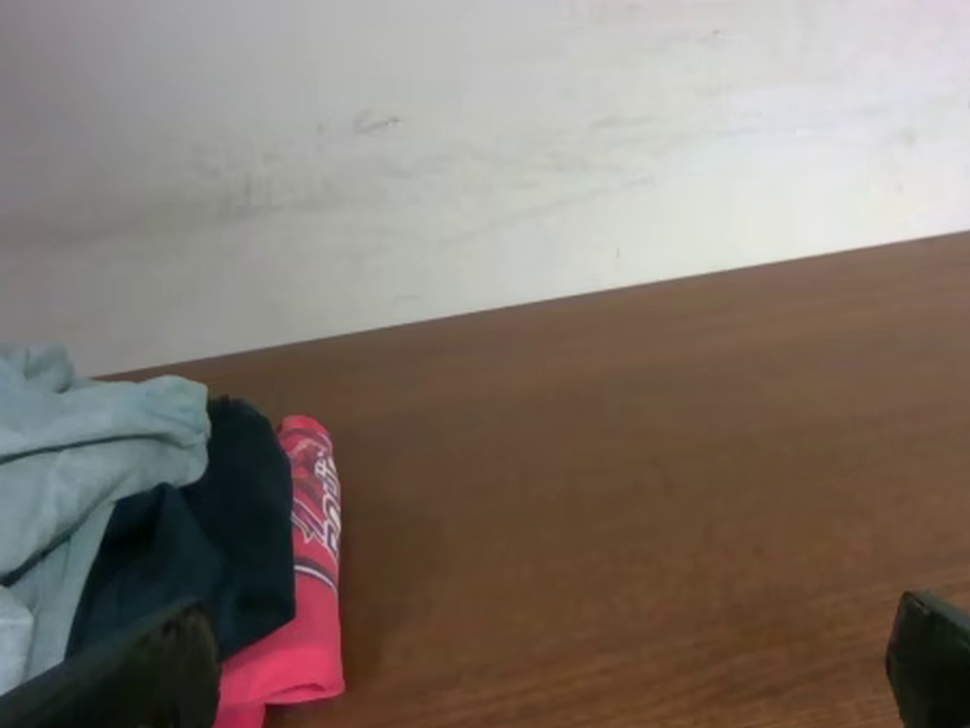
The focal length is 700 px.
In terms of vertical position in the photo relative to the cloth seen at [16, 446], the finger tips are further down.
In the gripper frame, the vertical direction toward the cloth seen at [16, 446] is down.
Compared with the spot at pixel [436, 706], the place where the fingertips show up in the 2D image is higher.
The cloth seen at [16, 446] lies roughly 0.257m from the fingertips.
